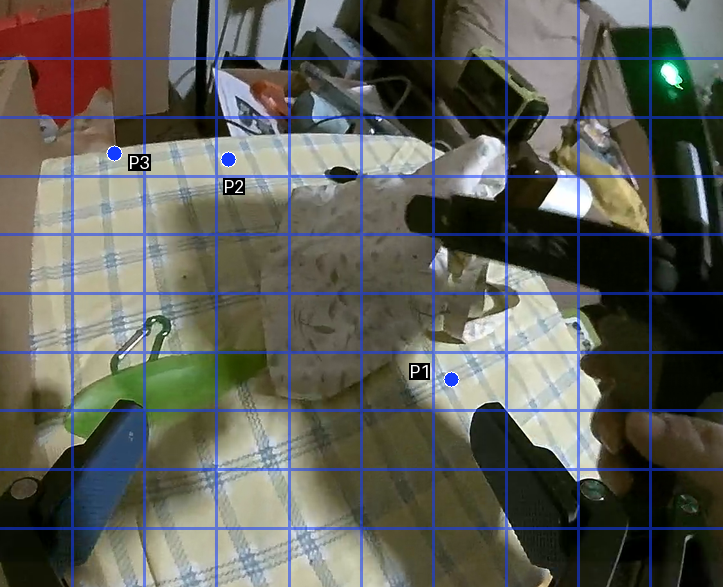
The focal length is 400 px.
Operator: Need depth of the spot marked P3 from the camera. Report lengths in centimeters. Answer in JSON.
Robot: {"estimate_cm": 28.5}
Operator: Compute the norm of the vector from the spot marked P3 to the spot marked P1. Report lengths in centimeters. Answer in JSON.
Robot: {"estimate_cm": 33.5}
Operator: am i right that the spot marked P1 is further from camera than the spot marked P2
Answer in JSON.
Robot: {"estimate": false}
